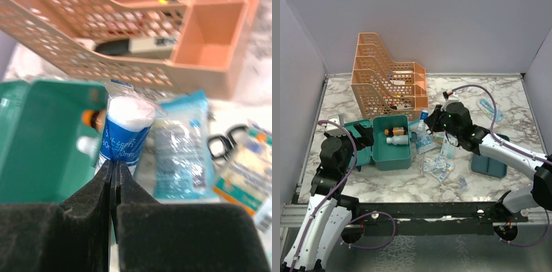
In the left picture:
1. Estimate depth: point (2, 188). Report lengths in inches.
Roughly 12.1 in from the viewpoint.
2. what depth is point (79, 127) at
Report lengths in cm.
Around 40.2 cm.
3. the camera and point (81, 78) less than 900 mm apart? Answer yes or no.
yes
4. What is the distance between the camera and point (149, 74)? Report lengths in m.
I'd say 0.316 m.
